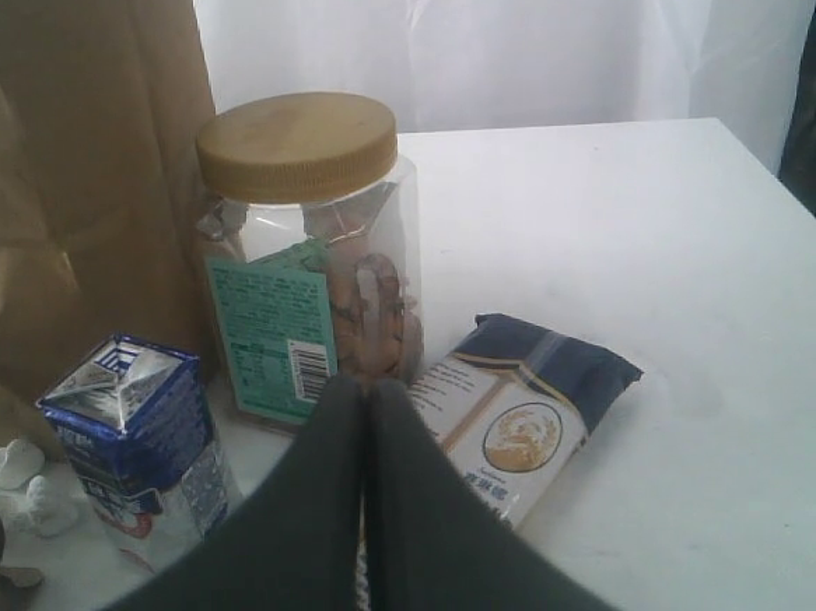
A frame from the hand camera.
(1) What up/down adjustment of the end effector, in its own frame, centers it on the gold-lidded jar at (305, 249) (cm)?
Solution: Move the gripper 4.2 cm down.
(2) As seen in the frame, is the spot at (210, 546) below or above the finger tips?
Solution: In the frame, the spot at (210, 546) is below the finger tips.
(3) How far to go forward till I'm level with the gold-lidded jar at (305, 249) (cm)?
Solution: Roughly 20.0 cm.
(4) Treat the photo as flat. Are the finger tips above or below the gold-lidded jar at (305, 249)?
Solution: The finger tips appear below the gold-lidded jar at (305, 249) in the photo.
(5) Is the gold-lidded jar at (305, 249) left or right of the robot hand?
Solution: Hmm, left.
